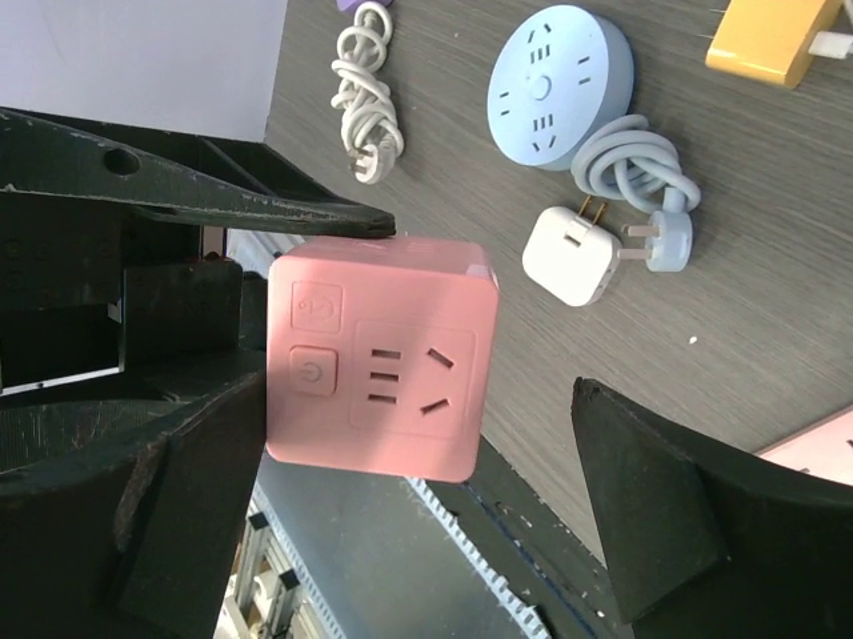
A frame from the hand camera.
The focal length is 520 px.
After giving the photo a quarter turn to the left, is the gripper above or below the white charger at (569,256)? below
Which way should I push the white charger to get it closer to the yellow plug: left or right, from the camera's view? right
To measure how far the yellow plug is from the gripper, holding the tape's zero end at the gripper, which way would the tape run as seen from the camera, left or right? right
